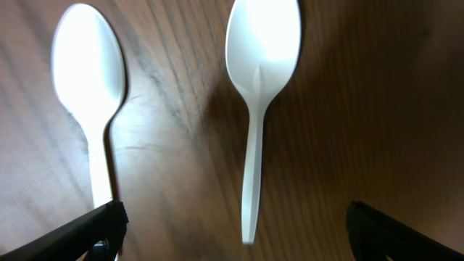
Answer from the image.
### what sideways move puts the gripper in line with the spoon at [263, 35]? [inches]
right: 0.6 inches

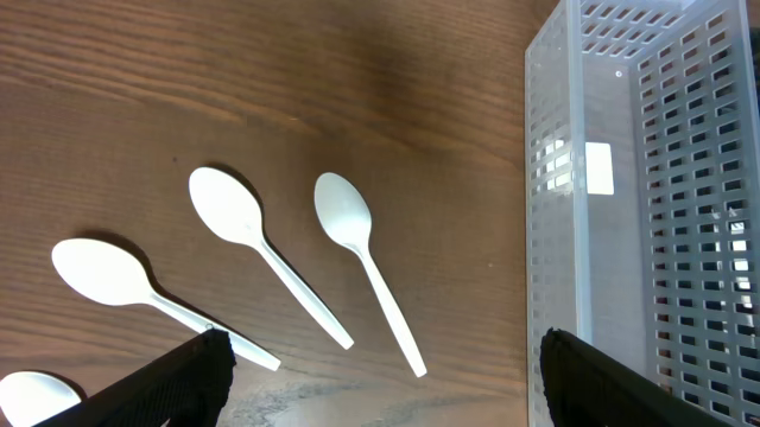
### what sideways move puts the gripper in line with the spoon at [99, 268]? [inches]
left: 7.7 inches

